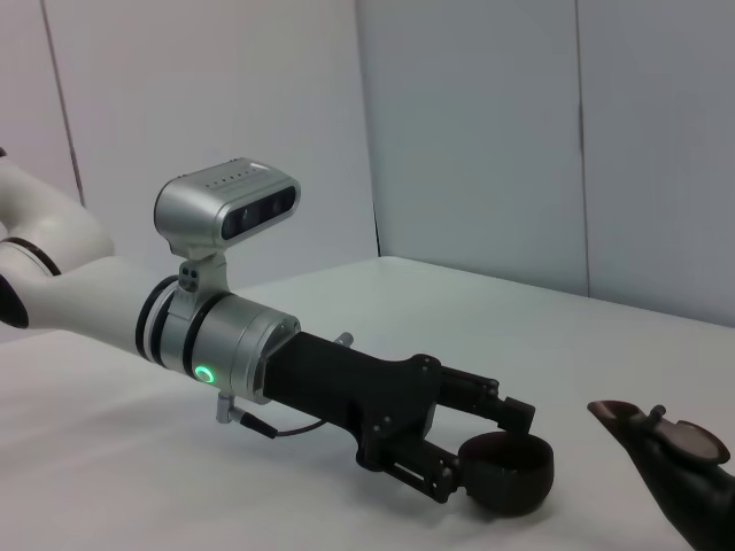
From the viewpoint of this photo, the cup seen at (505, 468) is 35.8 centimeters away.
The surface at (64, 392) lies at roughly 62.1 centimeters from the camera.
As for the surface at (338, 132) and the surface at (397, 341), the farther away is the surface at (338, 132).
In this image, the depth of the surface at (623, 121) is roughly 67.2 centimeters.
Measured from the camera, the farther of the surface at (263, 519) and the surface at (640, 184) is the surface at (640, 184).
